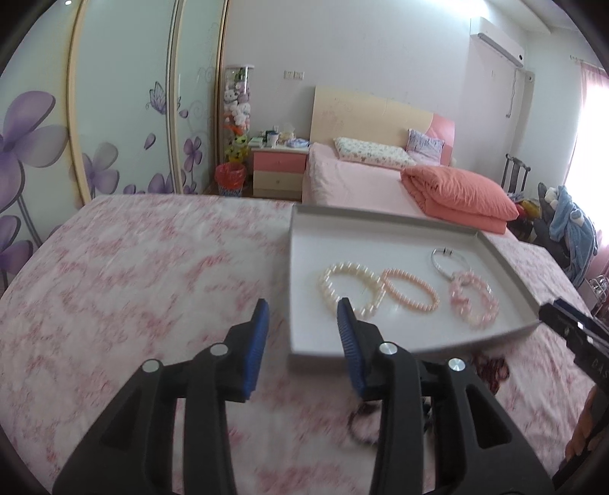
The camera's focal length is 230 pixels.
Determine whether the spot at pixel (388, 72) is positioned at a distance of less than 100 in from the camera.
yes
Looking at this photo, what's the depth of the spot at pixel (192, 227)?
292 mm
